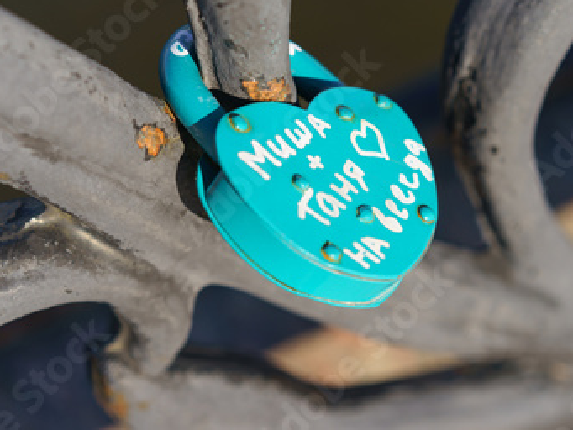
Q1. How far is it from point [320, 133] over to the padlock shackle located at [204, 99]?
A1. About 32 millimetres.

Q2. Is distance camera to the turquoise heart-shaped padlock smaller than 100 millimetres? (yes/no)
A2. No.

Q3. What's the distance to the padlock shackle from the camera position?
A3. About 323 millimetres.

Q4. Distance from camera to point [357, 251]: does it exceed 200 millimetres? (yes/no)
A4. Yes.

